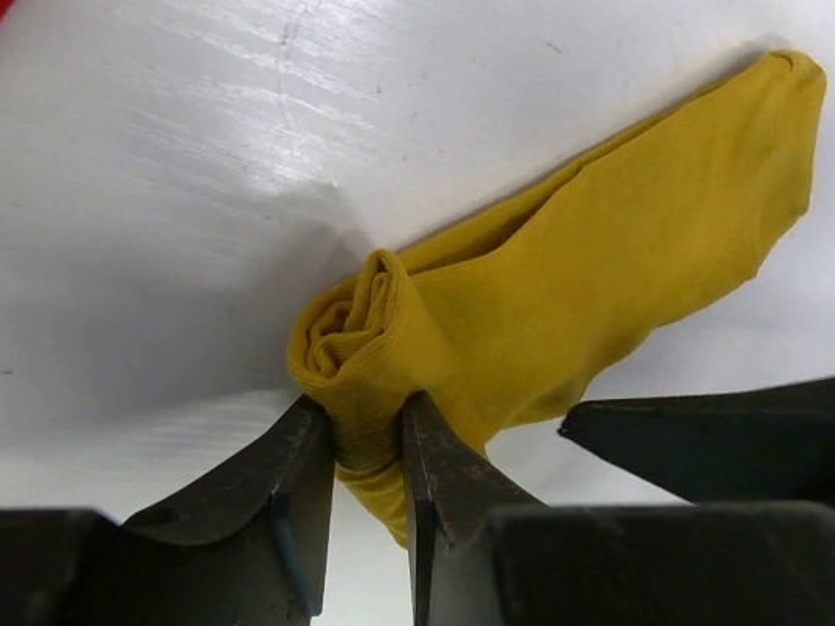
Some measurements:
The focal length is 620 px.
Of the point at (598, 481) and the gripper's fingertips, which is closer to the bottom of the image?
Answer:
The point at (598, 481) is closer to the bottom edge than the gripper's fingertips.
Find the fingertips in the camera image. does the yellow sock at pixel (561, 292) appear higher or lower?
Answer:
In the camera image, the yellow sock at pixel (561, 292) appears higher than the fingertips.
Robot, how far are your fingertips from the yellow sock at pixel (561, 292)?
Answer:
Around 6.3 centimetres to the yellow sock at pixel (561, 292).
